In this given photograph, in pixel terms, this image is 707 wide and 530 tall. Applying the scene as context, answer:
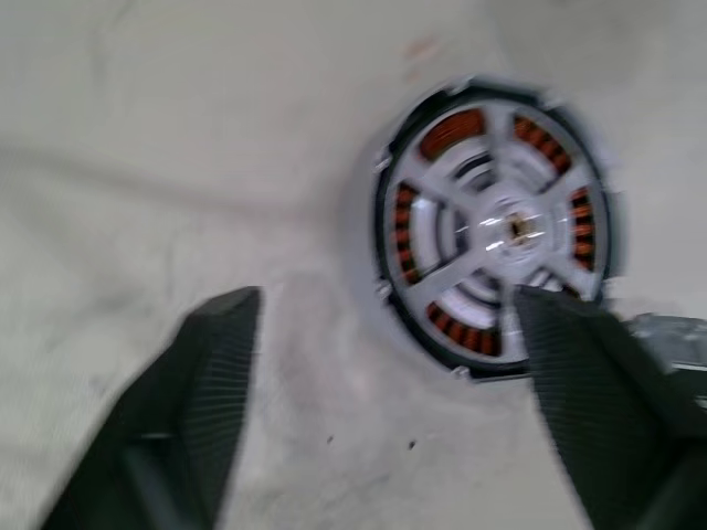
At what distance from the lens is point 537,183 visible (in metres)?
0.136

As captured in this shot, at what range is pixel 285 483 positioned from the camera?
131 millimetres

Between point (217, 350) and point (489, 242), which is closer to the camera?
point (217, 350)

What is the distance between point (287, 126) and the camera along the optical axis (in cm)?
13.4

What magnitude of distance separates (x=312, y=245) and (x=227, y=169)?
1.33 inches

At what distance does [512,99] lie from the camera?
0.133m

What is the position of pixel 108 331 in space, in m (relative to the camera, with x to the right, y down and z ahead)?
(-0.065, 0.018, 0.118)

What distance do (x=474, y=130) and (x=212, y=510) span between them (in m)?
0.117

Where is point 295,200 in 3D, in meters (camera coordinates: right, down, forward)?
(-0.016, -0.020, 0.134)

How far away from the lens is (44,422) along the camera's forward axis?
112 mm

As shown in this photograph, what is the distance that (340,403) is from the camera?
0.451ft

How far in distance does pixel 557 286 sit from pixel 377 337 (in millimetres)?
59

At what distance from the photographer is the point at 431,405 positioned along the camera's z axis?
14.8 cm

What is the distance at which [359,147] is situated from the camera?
0.465 feet

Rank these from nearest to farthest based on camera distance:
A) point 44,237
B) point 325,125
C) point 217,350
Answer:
point 217,350
point 44,237
point 325,125

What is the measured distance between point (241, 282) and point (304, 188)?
3.5cm

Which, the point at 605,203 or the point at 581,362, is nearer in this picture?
the point at 581,362

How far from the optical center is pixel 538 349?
0.092m

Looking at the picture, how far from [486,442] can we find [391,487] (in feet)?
0.124

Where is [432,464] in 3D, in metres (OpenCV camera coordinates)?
(0.028, 0.068, 0.147)

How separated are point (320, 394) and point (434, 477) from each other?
0.168 ft

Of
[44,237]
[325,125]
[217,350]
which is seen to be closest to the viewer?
[217,350]

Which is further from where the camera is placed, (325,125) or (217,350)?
(325,125)
